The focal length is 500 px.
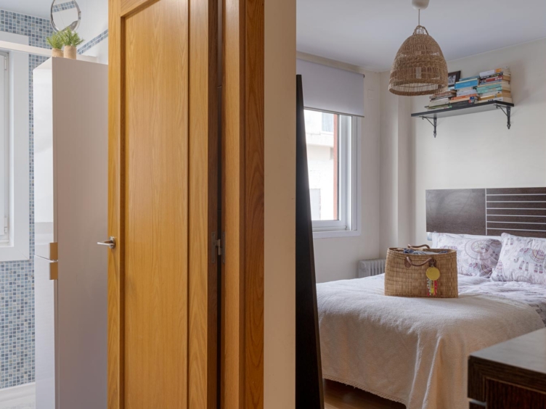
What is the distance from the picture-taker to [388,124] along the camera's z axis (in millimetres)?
5234

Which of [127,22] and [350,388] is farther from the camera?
[350,388]

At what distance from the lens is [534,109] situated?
13.5 ft

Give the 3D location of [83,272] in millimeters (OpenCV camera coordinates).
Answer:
(-966, 346, 2525)

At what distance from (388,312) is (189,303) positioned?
143cm

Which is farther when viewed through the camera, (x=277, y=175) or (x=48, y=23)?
(x=48, y=23)

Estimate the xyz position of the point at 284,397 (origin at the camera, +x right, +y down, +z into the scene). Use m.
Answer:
(0.04, 0.65, 1.67)

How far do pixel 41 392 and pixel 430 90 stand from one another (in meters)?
3.03

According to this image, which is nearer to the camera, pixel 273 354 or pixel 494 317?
pixel 273 354

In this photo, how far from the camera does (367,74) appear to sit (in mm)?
5262

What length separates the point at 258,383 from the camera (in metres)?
1.58

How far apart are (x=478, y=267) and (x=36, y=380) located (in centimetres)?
322

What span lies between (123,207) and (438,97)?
3.43 m

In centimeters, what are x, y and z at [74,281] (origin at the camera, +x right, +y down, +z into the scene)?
(-100, 39, 250)

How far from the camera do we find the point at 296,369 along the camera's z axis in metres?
1.91

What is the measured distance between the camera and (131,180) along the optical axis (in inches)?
84.4

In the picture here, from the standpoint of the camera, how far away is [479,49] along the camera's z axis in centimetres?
444

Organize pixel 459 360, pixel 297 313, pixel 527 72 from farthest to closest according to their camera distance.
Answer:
pixel 527 72, pixel 459 360, pixel 297 313

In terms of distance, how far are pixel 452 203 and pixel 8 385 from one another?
3.94 meters

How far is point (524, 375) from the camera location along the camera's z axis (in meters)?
0.56

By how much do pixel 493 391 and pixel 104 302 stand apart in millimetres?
2327

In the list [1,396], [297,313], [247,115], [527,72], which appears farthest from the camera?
[527,72]

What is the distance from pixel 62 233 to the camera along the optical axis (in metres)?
2.46
